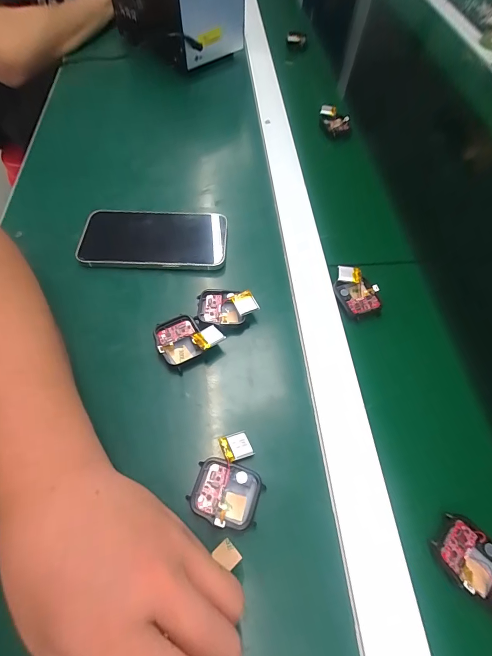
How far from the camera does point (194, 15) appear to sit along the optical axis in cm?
43.4

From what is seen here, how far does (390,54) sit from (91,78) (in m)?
1.298

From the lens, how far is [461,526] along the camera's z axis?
220 mm

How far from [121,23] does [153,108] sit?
124 mm

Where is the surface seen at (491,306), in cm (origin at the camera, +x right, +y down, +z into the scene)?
(77.8, -6.9, 101.6)

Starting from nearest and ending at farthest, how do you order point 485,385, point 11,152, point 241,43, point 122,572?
point 122,572
point 241,43
point 11,152
point 485,385

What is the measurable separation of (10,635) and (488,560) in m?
0.300

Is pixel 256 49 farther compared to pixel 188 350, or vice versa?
pixel 256 49

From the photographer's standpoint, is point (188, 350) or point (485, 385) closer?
point (188, 350)

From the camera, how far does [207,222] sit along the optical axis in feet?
1.067

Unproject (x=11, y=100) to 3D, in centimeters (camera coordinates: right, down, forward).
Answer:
(-56.8, -55.1, 77.7)

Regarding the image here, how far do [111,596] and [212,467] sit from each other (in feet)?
0.314

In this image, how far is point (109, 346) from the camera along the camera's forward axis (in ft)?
0.902

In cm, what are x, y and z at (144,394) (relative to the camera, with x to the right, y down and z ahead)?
(-8.0, 5.2, 25.3)

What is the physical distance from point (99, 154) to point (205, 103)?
0.306 m

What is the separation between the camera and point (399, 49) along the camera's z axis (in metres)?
1.259

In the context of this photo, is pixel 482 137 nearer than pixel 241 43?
No

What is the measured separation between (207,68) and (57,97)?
0.301 meters

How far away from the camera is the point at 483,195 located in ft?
3.436

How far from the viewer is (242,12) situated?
1.601 feet

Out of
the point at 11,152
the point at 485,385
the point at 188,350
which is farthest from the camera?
the point at 485,385

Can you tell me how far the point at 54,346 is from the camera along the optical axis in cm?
23.2

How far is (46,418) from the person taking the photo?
19.1 cm
